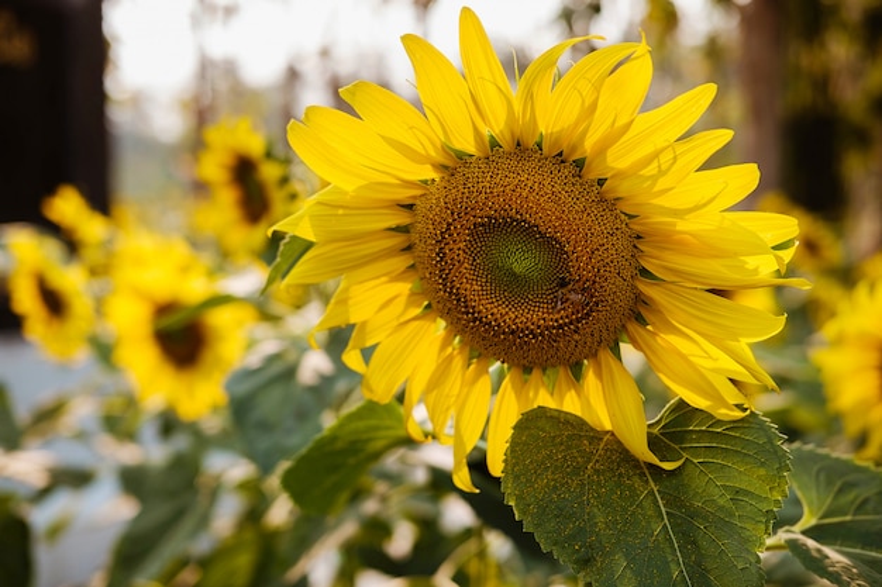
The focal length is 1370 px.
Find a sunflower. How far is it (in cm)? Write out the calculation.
Position in the image: (533, 241)
Endpoints: (296, 152), (782, 317)
Size in the image = √((782 - 296)² + (317 - 152)²) = 513 px
Real size ≈ 18.1 cm
Distance = focal length × real size / size in the image = 1370 × 18.1 / 513 = 48.3 cm
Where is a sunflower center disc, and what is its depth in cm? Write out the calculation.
Position in the image: (526, 259)
Endpoints: (430, 186), (619, 330)
Size in the image = √((619 - 430)² + (330 - 186)²) = 238 px
Real size ≈ 8.6 cm
Distance = focal length × real size / size in the image = 1370 × 8.6 / 238 = 49.5 cm
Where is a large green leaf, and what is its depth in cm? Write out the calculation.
Position in the image: (344, 456)
Endpoints: (295, 500), (400, 406)
Size in the image = √((400 - 295)² + (500 - 406)²) = 141 px
Real size ≈ 5.5 cm
Distance = focal length × real size / size in the image = 1370 × 5.5 / 141 = 53.4 cm
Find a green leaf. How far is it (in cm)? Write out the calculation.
Position in the image: (285, 401)
Endpoints: (243, 442), (347, 339)
Size in the image = √((347 - 243)² + (442 - 339)²) = 146 px
Real size ≈ 7.4 cm
Distance = focal length × real size / size in the image = 1370 × 7.4 / 146 = 69.4 cm
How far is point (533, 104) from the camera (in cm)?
46.8
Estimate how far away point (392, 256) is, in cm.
51.2
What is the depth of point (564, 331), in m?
0.49
